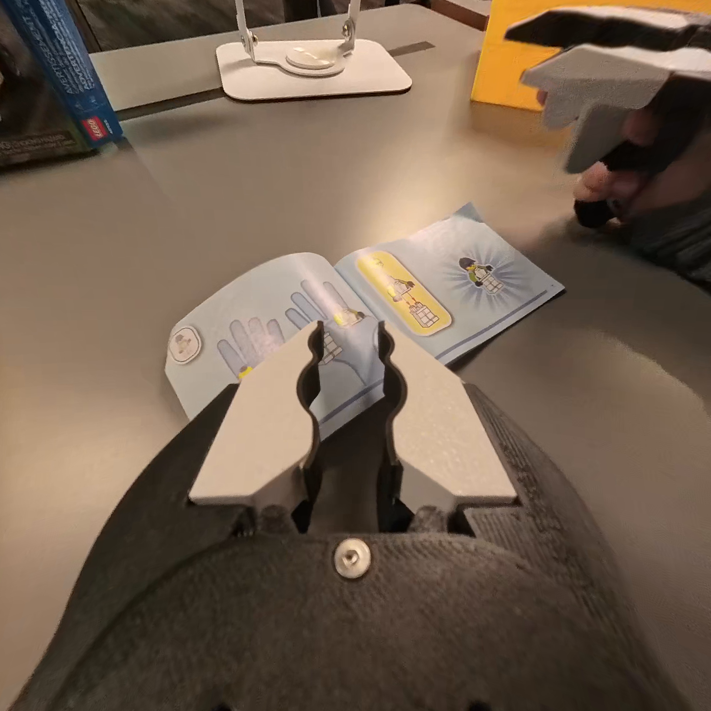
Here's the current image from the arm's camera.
[INFO] the grey table at (x=115, y=269) range from camera: 20 centimetres
[INFO] distance camera to the spot at pixel (x=350, y=511): 14 centimetres
[INFO] range to the spot at pixel (x=478, y=370): 18 centimetres
